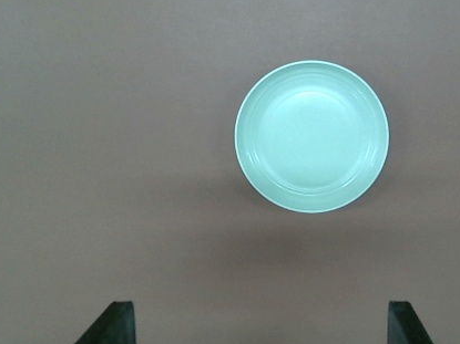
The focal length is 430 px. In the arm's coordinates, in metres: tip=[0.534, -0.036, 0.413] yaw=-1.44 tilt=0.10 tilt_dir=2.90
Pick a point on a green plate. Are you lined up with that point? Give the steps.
Green plate: pixel (312, 132)
Where the gripper would land: (292, 140)
Error right in the picture ≈ 0.025 m
Error up in the picture ≈ 0.010 m
Picture right, in the arm's axes = (cos(yaw), sin(yaw)) = (cos(-1.44), sin(-1.44)) = (0.130, -0.991)
Picture up, in the arm's axes = (-sin(yaw), cos(yaw)) = (0.991, 0.130)
Move = error right × picture right + error up × picture up = 0.025 × (0.130, -0.991) + 0.010 × (0.991, 0.130) = (0.013, -0.023) m
New position = tip + move = (0.534, -0.036) + (0.013, -0.023) = (0.547, -0.059) m
Length of the move = √(0.013² + (-0.023)²) = 0.026 m
Lined up (within 0.02 m)? 0.026 ≥ 0.02, so no
